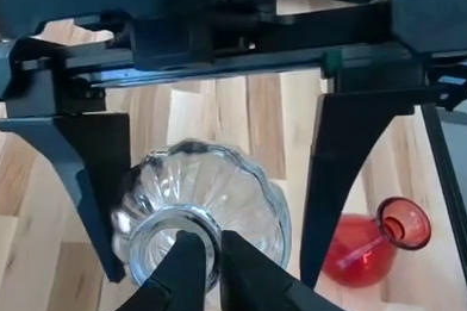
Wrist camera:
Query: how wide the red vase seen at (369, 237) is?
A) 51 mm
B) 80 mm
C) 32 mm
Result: A)
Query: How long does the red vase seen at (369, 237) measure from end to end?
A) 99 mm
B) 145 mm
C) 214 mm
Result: A)
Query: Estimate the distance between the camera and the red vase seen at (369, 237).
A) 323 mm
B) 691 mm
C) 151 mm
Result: A)
